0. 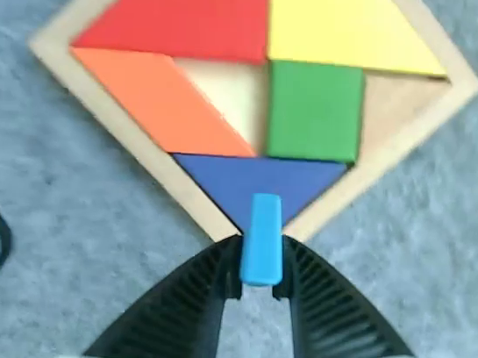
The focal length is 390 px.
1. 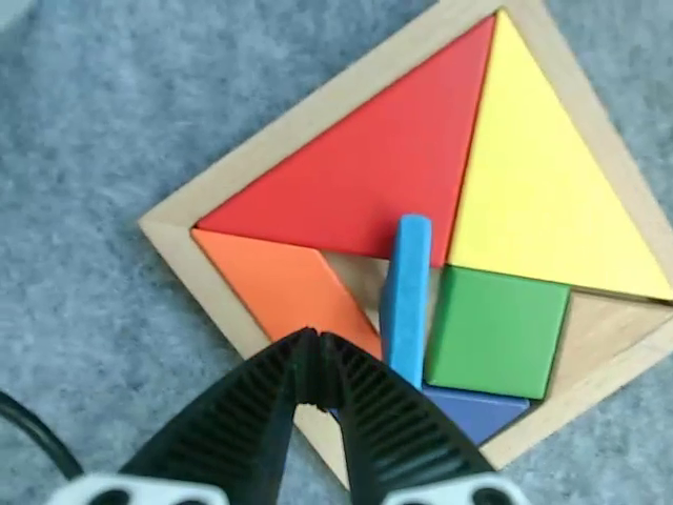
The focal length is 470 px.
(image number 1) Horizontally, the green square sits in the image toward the right.
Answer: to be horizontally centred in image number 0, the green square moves left.
